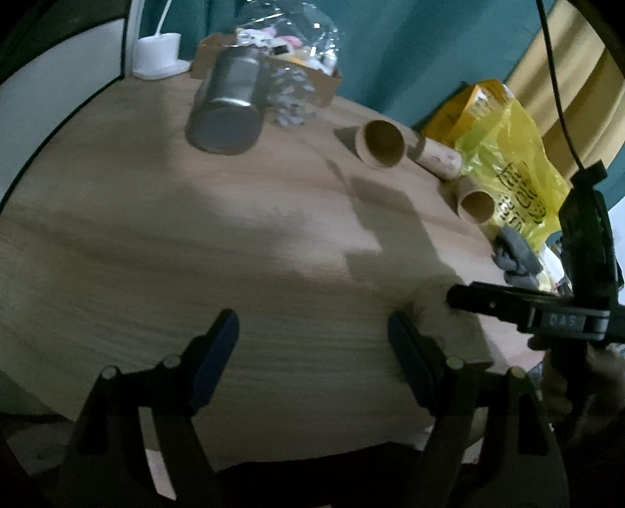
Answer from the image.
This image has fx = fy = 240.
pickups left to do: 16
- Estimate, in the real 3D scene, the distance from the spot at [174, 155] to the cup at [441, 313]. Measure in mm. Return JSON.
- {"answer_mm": 268}
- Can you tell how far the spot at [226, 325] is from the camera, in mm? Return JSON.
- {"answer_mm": 94}
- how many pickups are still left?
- 16 pickups
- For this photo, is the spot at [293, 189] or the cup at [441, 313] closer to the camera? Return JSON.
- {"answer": "cup at [441, 313]"}
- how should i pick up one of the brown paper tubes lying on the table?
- grip it gently around the sides so the thin paper doesn't get crushed.
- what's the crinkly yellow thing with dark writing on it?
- a plastic bag
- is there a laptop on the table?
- no, there isn't one
